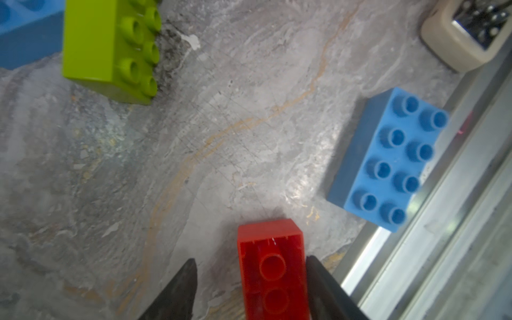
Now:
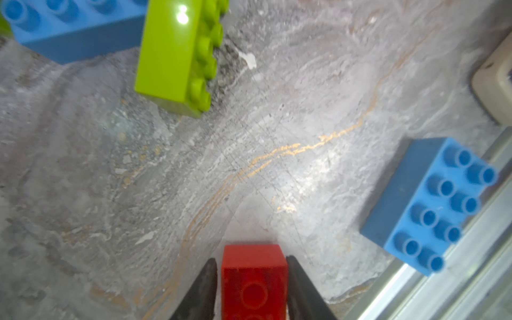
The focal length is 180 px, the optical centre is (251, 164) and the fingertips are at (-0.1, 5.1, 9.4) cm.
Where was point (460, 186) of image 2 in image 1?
[413, 134]
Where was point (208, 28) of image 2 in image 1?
[138, 11]
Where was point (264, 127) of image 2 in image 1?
[215, 105]
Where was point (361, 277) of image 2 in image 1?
[334, 245]
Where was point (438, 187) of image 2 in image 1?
[389, 138]
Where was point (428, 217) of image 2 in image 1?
[383, 170]
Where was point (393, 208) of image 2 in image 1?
[352, 168]
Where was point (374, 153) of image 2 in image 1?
[330, 118]
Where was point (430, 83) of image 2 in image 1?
[378, 40]
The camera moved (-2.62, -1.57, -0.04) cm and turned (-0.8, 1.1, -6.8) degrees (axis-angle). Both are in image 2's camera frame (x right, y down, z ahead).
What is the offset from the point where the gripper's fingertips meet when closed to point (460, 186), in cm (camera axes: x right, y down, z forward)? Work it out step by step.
Same point in image 1: (413, 134)
Lens distortion: small
With the camera's turn undone = (413, 134) rotated by (0.8, -1.1, 6.8) degrees = (410, 151)
Shift in x = 410 - 460 = -50 px
Pixels from centre = 410 - 251 = 159 px
Depth = (focal length * move right - pixels from centre * move ahead) / shift = (180 * (-2.62) - 159 * (-0.04)) / (-50) = (-471.6 - (-6.36)) / (-50) = -465.24 / (-50) = 9.3 cm
Right of the camera: about 10.9 cm
Down from the camera: about 1.0 cm
Offset = (right, down, depth) - fingertips = (10.9, 1.0, 9.3) - (-0.1, 5.1, 9.4) = (11.0, -4.1, -0.1) cm
Between the fingers? no
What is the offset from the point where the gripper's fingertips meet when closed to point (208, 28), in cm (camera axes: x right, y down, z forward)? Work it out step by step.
Same point in image 1: (138, 11)
Lens distortion: small
With the camera's turn undone = (138, 11) rotated by (0.8, -1.1, 6.8) degrees = (151, -8)
Shift in x = 151 - 208 = -57 px
Pixels from centre = 151 - 251 = -100 px
Depth = (focal length * move right - pixels from centre * move ahead) / shift = (180 * (-2.62) - (-100) * (-0.04)) / (-57) = (-471.6 - 4) / (-57) = -475.6 / (-57) = 8.3 cm
Right of the camera: about -2.0 cm
Down from the camera: about -6.0 cm
Offset = (right, down, depth) - fingertips = (-2.0, -6.0, 8.3) - (-0.1, 5.1, 9.4) = (-1.9, -11.1, -1.1) cm
Between the fingers? no
